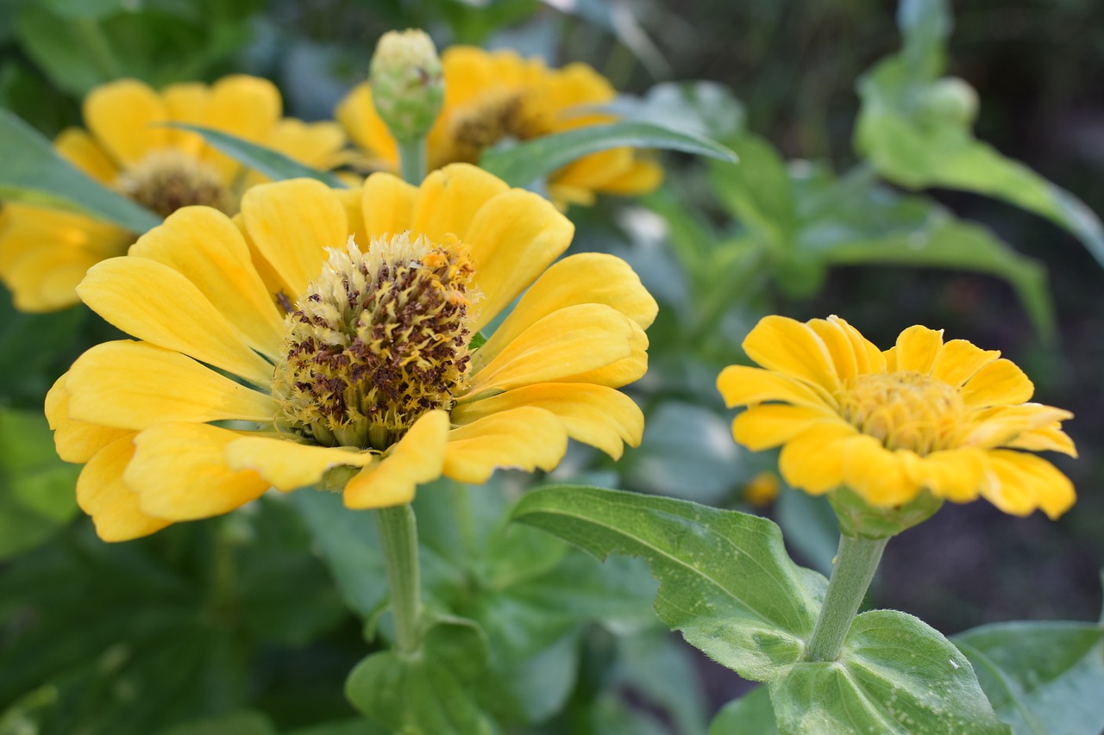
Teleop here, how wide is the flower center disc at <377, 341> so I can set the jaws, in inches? It measures about 0.9 in.
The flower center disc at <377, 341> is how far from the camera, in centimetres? That's 18.4 cm.
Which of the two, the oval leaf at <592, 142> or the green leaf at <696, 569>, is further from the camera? The oval leaf is further.
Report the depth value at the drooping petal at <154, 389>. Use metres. 0.168 m or so.
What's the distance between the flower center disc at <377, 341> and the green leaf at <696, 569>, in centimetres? I get 4.8 cm.
